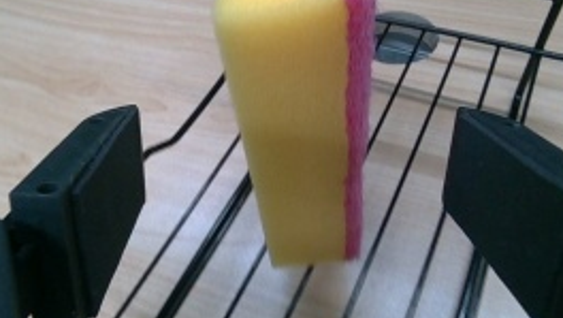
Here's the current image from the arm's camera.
Q1. I want the one farther from the camera, pixel (350, 310) or pixel (463, 52). Tell me briefly.
A1. It would be pixel (463, 52).

Q2. Locate a round grommet with one point.
A2. (401, 43)

Q3. Need depth of the sponge from the camera. Answer in inches. Tell me briefly.
A3. Somewhere near 3.5 inches.

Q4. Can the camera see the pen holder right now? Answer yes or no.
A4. No

